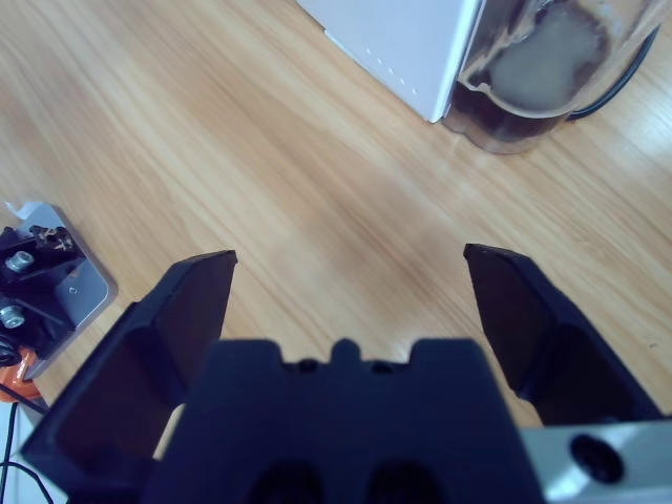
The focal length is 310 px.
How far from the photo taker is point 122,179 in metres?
0.26

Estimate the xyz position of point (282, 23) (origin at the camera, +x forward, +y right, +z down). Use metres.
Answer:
(0.266, -0.053, -0.209)

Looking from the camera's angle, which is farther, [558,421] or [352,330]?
[352,330]

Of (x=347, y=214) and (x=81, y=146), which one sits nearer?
(x=347, y=214)

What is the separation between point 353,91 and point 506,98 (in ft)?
0.39

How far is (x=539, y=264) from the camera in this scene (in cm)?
22.1

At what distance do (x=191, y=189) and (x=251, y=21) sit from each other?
0.519ft

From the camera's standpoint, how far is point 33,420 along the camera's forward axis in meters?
0.25

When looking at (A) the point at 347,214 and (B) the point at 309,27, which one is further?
(B) the point at 309,27

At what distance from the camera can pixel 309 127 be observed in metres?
0.25

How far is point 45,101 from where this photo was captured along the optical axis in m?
0.28

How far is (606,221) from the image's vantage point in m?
0.22

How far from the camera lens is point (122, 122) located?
27.2 cm

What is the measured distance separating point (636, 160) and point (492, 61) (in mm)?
146

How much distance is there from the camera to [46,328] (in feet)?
0.79

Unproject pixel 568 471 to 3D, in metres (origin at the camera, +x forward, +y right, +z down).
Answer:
(0.043, 0.031, 0.029)

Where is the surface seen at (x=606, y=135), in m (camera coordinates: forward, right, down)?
(0.226, 0.193, -0.097)

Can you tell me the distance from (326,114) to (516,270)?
8.43 inches

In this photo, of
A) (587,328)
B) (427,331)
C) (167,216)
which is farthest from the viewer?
(167,216)

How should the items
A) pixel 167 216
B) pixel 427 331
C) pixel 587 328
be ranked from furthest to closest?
1. pixel 167 216
2. pixel 427 331
3. pixel 587 328

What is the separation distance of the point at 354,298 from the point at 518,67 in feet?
0.55

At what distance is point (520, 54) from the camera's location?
0.15m

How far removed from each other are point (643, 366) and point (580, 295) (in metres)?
0.06
